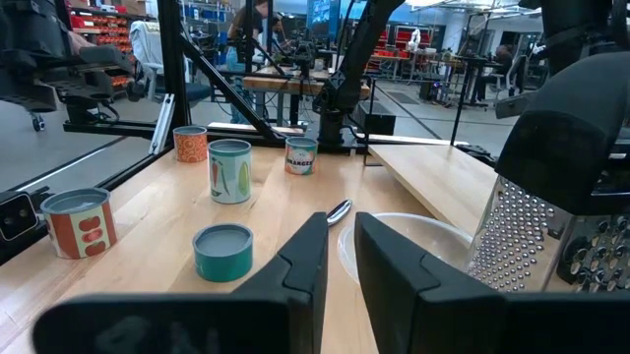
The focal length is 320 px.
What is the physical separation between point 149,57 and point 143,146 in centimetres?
240.1

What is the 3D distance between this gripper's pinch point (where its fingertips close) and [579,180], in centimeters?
12.3

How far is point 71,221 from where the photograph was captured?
0.336 metres

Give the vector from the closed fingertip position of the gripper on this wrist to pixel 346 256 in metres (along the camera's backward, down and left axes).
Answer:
(-0.216, 0.063, -0.023)

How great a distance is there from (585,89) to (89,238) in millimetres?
443

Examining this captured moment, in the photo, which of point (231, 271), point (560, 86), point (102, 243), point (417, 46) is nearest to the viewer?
point (560, 86)

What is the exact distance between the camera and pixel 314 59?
6.228ft

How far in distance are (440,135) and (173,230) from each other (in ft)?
9.086

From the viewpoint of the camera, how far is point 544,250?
0.566 feet

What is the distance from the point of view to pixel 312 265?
67mm

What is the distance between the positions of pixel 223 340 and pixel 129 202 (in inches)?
20.42

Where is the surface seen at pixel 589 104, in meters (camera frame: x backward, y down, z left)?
(-0.147, -0.034, -0.129)

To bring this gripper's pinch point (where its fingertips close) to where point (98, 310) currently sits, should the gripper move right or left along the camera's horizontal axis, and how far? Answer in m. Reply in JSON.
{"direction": "left", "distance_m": 0.033}

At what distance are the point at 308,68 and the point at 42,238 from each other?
1.628 metres

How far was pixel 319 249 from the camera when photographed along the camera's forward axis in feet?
0.247

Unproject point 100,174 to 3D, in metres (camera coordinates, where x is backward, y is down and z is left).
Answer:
(-0.598, -0.003, 0.402)

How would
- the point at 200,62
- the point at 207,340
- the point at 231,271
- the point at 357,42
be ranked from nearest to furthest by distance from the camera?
the point at 207,340 → the point at 231,271 → the point at 357,42 → the point at 200,62

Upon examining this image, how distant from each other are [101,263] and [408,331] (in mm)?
386

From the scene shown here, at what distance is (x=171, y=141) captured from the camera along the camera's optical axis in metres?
0.742

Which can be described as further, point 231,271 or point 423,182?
point 423,182

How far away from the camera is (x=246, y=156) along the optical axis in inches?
18.92

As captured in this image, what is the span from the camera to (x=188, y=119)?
770 millimetres

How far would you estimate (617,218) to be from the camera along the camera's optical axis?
161 mm

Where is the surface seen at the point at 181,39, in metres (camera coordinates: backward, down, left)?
(-0.691, -0.298, 0.288)

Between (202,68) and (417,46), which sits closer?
(202,68)

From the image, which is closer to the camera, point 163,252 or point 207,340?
point 207,340

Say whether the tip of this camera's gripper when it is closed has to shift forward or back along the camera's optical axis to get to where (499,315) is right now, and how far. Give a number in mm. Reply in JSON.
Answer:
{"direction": "back", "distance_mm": 71}
